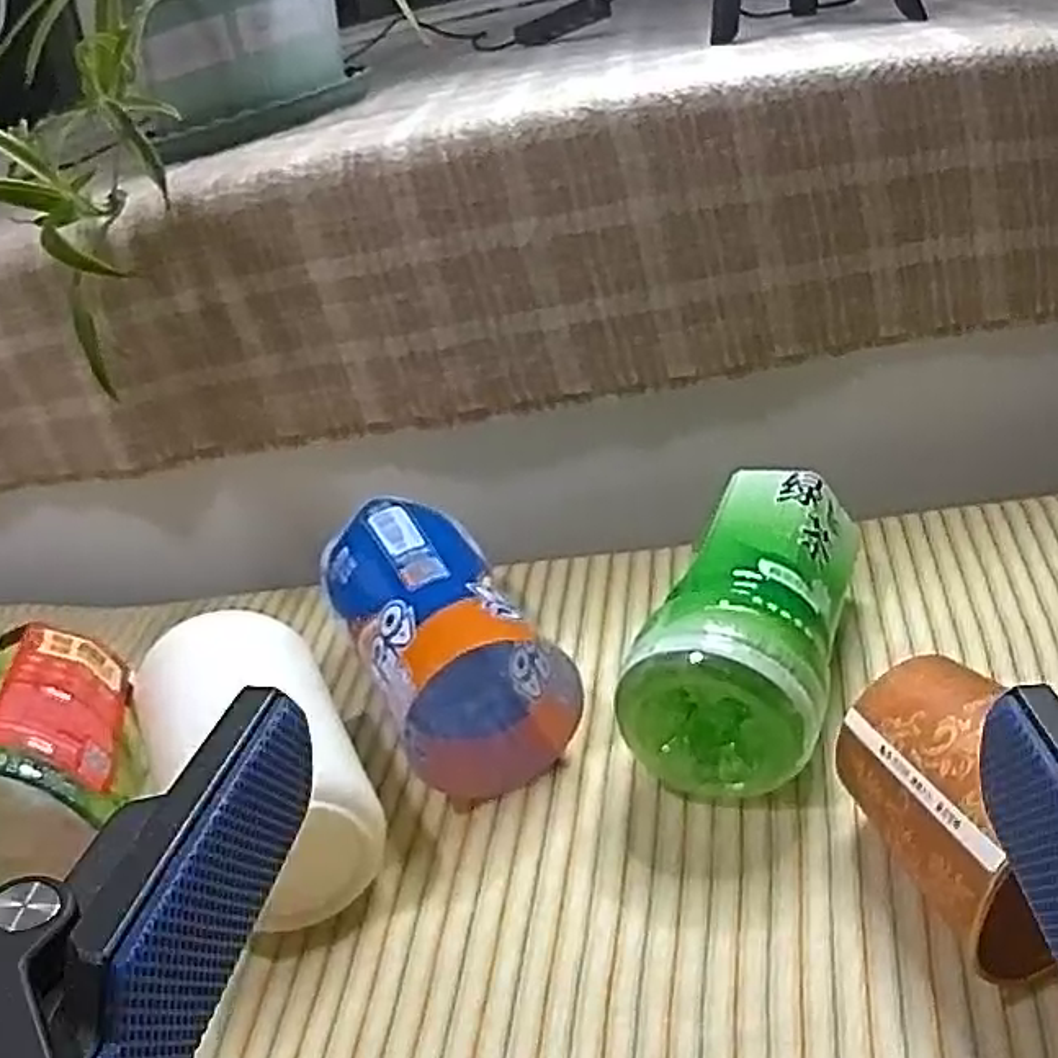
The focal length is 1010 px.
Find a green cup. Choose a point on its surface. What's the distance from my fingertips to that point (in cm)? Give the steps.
Where the fingertips would meet: at (654, 704), depth ~ 12.9 cm
Green cup: at (741, 641), depth ~ 28.5 cm
Ahead = object depth - fingertip depth = 28.5 - 12.9 = 15.6 cm
Right of the fingertips ~ 2.6 cm
Down from the fingertips ~ 2.5 cm
Straight-line distance = sqrt(ahead**2 + right**2 + down**2) = sqrt(15.6**2 + 2.6**2 + 2.5**2) = 16.0 cm
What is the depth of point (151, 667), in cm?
31.0
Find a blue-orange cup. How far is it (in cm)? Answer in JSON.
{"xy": [453, 666], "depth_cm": 30.0}
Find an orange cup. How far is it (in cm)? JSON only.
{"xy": [934, 802], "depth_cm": 23.3}
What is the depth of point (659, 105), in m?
0.384
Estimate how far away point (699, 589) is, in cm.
31.3
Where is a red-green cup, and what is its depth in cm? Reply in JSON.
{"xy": [28, 754], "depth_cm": 26.1}
